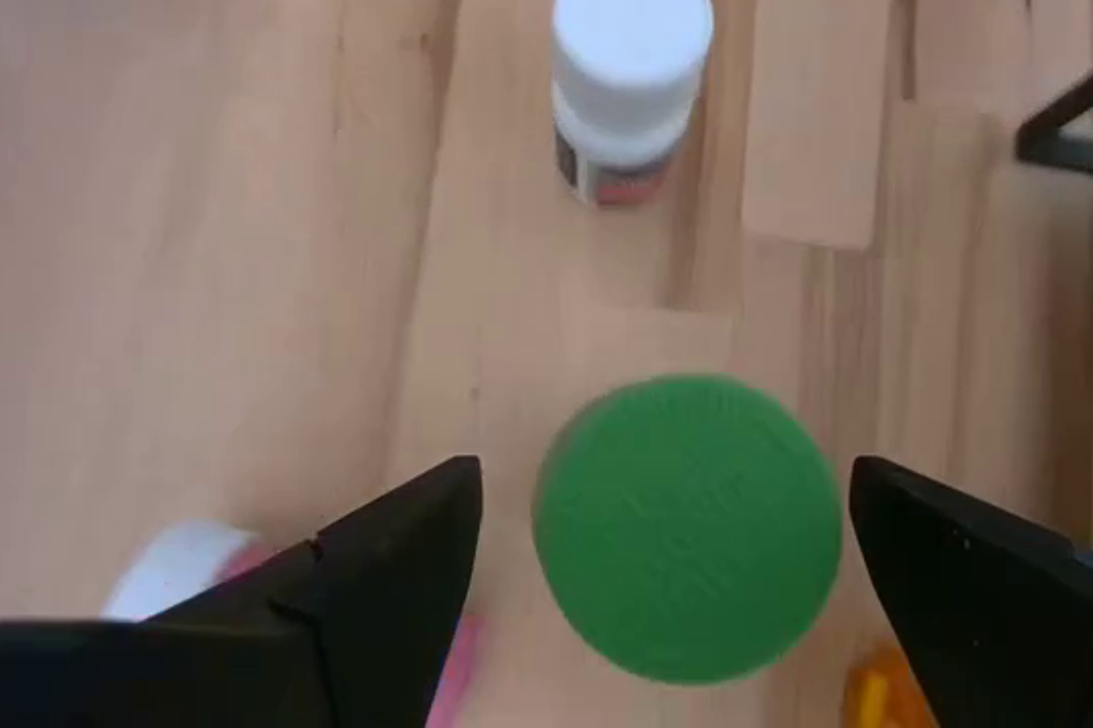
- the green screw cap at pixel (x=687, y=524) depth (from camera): 9.1cm
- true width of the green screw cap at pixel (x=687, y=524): 4.4cm
